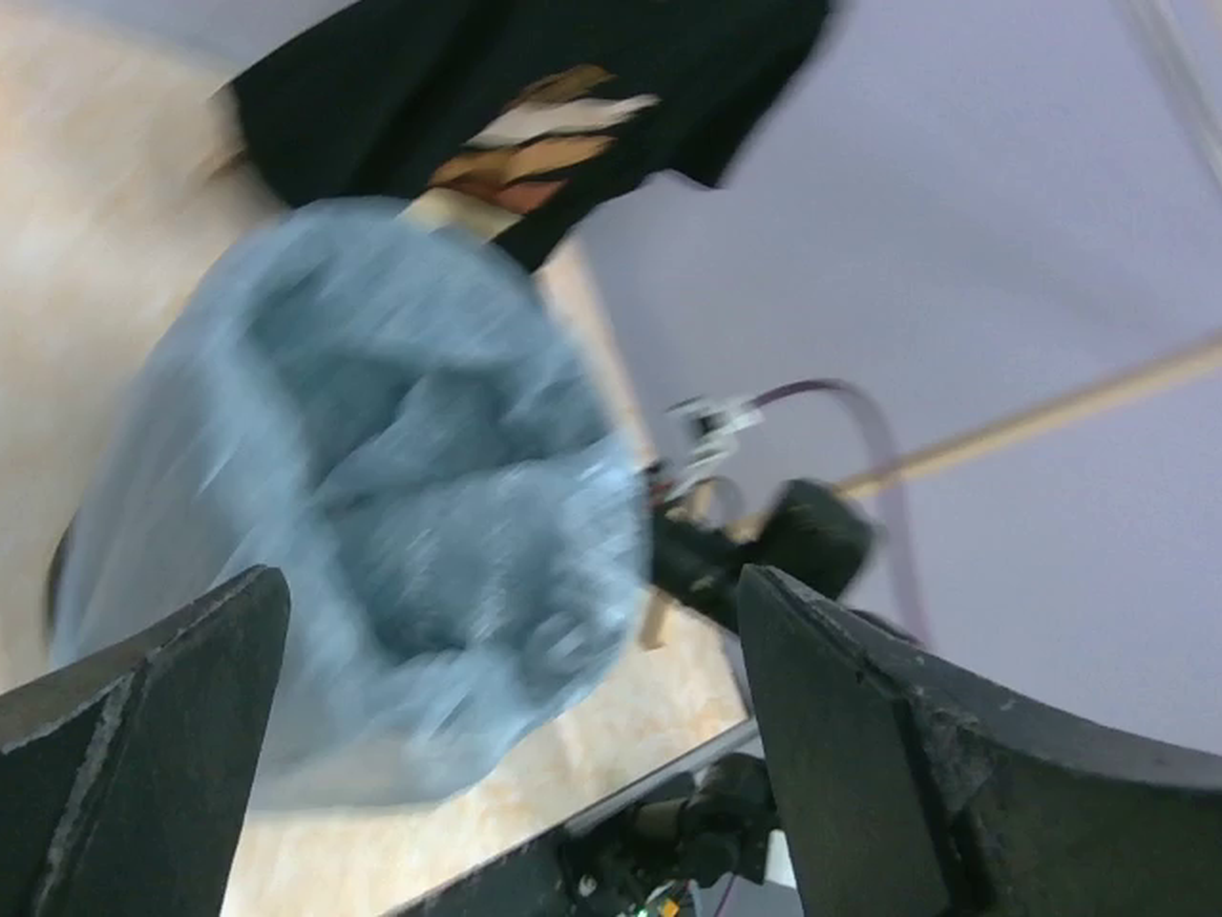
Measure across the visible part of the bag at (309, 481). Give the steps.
True size: about 22.4 cm
Opposite edges: (148, 362), (592, 690)
Apparent size = sqrt((592 - 148)^2 + (690 - 362)^2) = 552 px
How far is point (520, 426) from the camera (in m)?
0.418
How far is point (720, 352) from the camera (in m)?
0.991
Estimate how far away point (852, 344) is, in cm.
88.6
